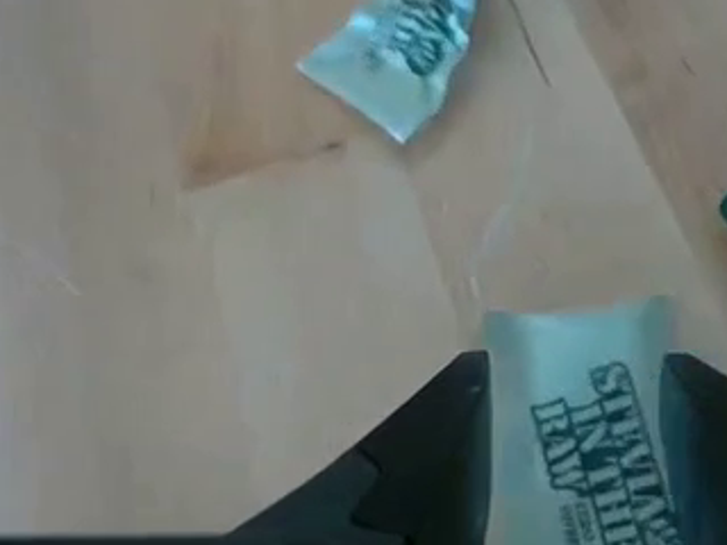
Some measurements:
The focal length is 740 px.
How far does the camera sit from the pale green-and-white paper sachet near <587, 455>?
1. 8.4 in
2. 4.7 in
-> 2.
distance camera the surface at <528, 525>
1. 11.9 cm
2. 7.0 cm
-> 1.
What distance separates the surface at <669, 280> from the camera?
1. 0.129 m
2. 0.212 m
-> 1.
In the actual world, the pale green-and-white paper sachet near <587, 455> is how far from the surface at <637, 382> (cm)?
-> 1.5 cm.
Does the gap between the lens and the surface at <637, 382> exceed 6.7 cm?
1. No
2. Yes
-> 2.
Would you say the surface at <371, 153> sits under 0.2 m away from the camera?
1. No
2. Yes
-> 2.
